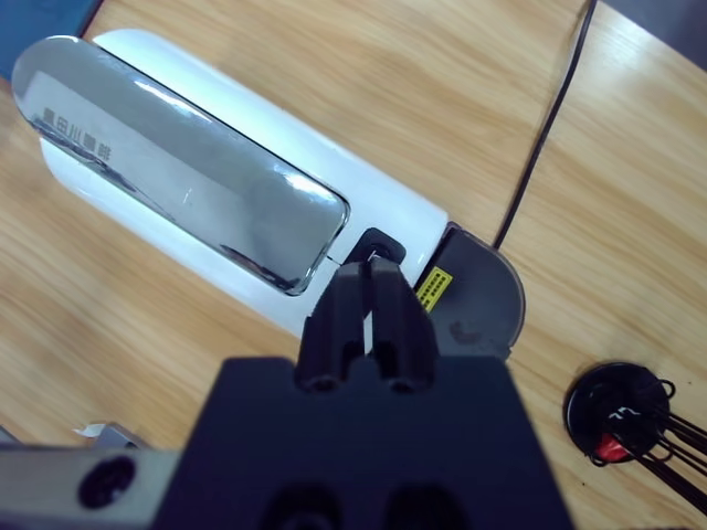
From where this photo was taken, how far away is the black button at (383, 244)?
141 mm.

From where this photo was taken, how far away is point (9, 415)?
406 mm.

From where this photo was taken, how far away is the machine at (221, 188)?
143 mm.

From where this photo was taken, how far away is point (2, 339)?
400 mm.

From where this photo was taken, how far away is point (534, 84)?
345 mm.

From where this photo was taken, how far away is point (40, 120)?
147 mm.

